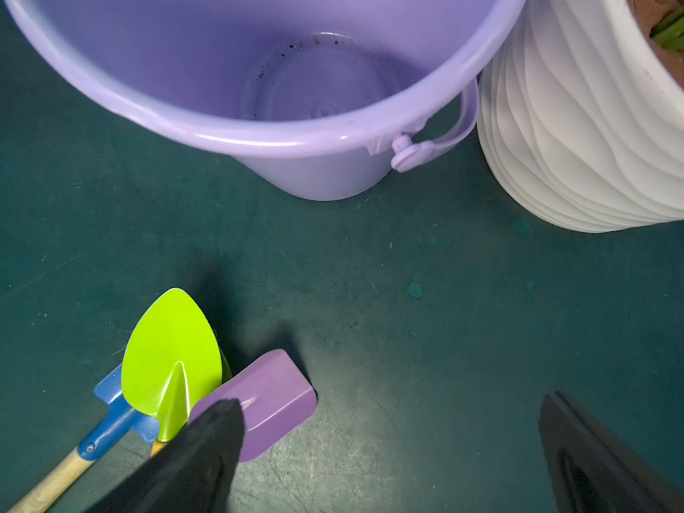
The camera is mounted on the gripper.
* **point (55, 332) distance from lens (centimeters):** 28.4
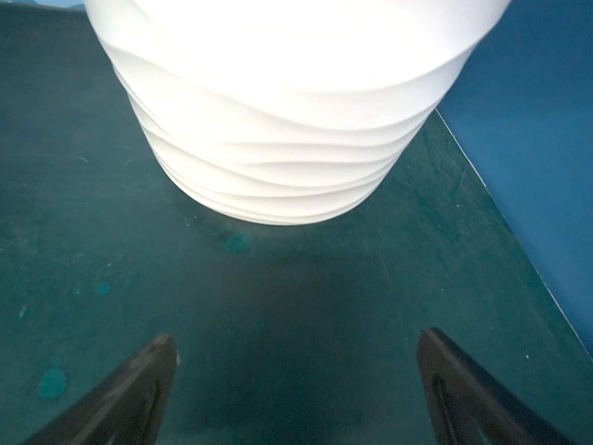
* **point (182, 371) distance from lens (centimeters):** 14.0
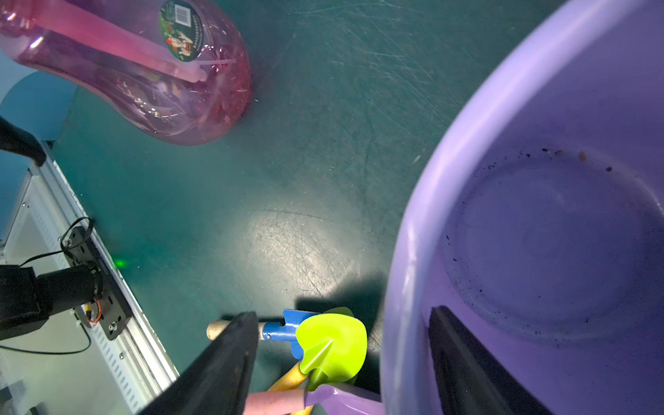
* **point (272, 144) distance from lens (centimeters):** 28.8
